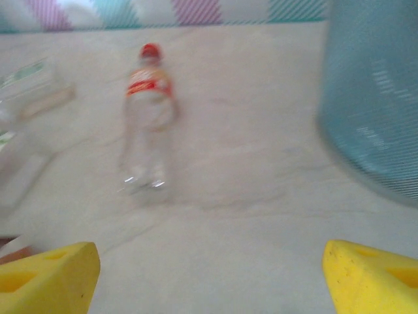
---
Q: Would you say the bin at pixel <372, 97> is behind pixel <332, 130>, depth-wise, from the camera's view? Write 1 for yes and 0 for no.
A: 0
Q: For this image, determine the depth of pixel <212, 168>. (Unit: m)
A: Estimated at 0.297 m.
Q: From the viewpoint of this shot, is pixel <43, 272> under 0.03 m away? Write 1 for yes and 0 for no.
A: 0
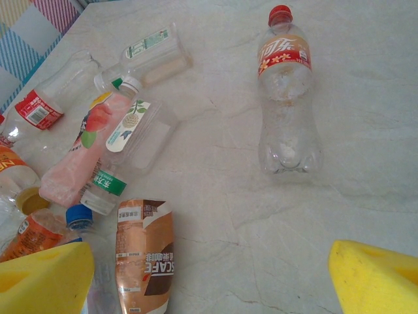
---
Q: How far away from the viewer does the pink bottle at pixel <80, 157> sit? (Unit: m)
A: Approximately 0.332 m.
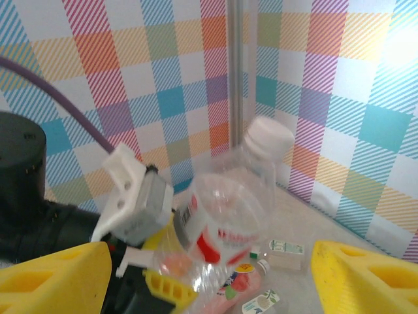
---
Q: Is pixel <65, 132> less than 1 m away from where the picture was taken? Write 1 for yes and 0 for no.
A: 1
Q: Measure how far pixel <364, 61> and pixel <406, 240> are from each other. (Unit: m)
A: Roughly 0.421 m in a straight line.
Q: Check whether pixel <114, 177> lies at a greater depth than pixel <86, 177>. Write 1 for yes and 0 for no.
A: 0
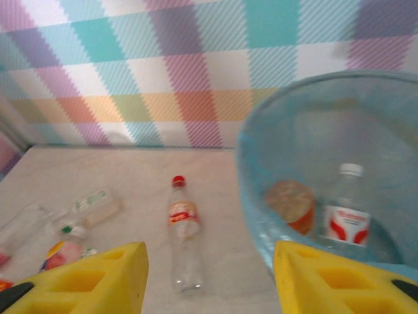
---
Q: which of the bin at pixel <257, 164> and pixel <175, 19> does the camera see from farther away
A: Pixel <175, 19> is farther.
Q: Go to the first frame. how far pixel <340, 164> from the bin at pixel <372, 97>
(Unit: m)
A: Close to 0.093 m.
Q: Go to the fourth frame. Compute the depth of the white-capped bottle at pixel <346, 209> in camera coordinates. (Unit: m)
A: Roughly 0.378 m.
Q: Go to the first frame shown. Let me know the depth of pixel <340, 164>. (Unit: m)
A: Approximately 0.267 m.
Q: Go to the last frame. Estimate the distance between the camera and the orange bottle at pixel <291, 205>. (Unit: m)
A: I'd estimate 0.303 m.
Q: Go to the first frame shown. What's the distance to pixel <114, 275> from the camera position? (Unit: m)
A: 0.252 m.
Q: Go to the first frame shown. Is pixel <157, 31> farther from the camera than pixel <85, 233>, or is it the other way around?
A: My answer is pixel <157, 31>.
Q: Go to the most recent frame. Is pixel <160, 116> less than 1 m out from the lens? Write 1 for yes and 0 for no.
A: 1
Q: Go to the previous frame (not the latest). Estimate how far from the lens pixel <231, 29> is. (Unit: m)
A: Close to 0.789 m.
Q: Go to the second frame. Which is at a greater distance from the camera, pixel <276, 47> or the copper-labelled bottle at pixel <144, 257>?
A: Probably pixel <276, 47>.
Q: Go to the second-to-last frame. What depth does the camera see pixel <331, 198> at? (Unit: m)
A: About 0.731 m from the camera.
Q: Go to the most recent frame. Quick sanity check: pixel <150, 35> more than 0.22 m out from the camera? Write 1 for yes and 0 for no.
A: 1
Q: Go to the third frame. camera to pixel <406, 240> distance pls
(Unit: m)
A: Its depth is about 0.594 m.
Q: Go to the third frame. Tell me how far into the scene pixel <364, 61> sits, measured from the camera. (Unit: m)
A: It's 0.535 m away.
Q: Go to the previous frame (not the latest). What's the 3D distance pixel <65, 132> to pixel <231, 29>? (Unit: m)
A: The distance is about 0.566 m.
